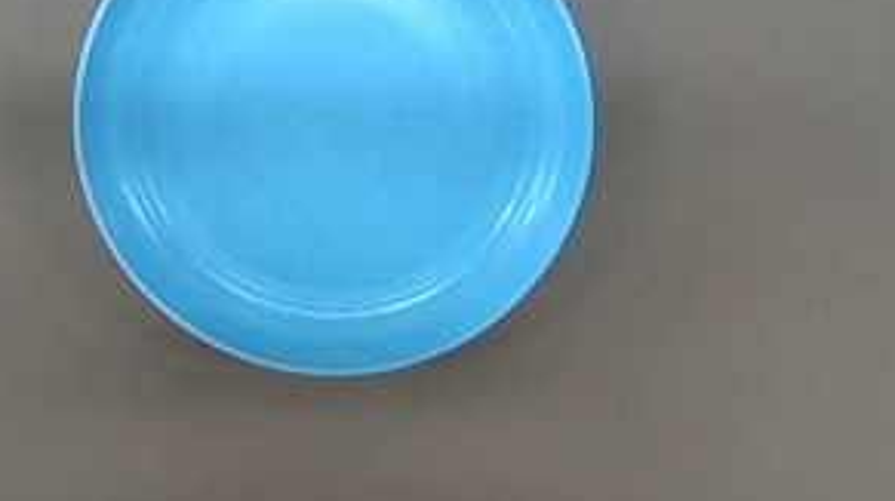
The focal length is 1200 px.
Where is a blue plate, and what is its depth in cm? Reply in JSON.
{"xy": [339, 112], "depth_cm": 47.0}
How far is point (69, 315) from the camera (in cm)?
50.1
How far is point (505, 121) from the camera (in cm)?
46.9
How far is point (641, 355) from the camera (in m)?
0.51
